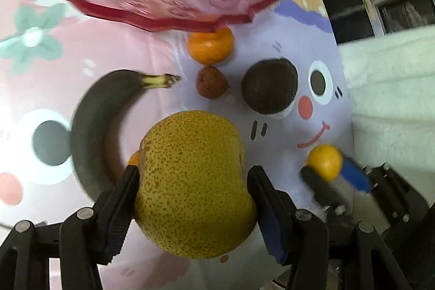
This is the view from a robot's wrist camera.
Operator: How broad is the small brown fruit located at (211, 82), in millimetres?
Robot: 31 mm
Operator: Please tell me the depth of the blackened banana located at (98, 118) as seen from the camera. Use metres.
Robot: 0.166 m
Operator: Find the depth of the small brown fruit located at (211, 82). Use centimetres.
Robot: 20.4 cm
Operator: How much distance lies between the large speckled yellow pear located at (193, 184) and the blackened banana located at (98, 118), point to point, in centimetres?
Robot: 11.5 cm
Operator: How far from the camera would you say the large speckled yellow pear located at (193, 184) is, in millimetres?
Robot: 80 mm
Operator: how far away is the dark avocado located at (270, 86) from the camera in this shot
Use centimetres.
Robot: 19.9 cm
